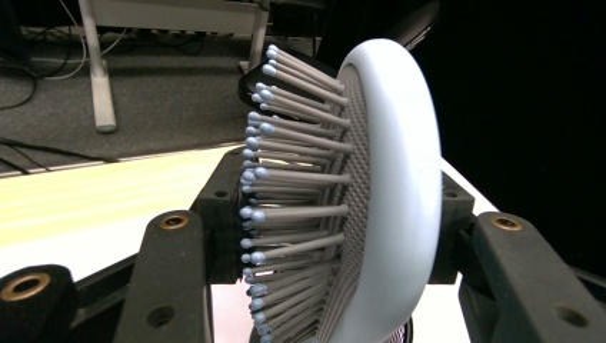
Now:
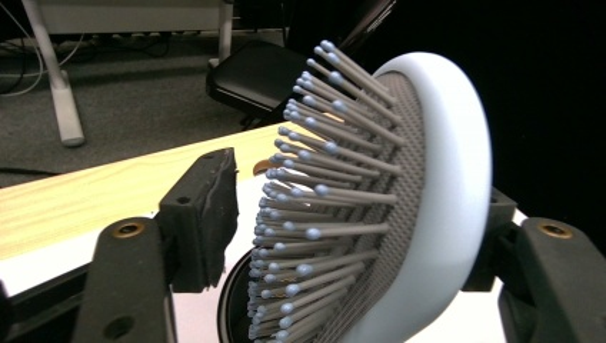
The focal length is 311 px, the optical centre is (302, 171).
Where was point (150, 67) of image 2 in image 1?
[183, 64]
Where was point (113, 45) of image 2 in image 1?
[150, 39]
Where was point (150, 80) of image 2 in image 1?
[182, 76]
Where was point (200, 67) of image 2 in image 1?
[230, 69]
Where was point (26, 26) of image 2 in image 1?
[77, 17]
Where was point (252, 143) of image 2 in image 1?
hidden
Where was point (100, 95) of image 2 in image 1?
[134, 86]
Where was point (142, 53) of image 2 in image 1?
[176, 50]
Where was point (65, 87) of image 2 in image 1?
[103, 76]
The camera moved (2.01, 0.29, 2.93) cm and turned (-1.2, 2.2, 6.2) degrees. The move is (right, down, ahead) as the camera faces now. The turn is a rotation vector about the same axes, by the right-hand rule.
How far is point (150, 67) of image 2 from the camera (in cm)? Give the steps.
In image 1: (183, 64)
Lens distortion: small
Without the rotation = (183, 64) rotated by (1.2, -2.2, -6.2) degrees = (157, 69)
Disparity in x = 157 - 150 = 7 px, too small to triangulate
Depth by eye ≈ 159.6 cm
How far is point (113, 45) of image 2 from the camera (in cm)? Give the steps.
In image 1: (150, 39)
Lens distortion: small
Without the rotation = (150, 39) rotated by (1.2, -2.2, -6.2) degrees = (119, 47)
Disparity in x = 119 - 113 = 6 px, too small to triangulate
Depth by eye ≈ 167.4 cm
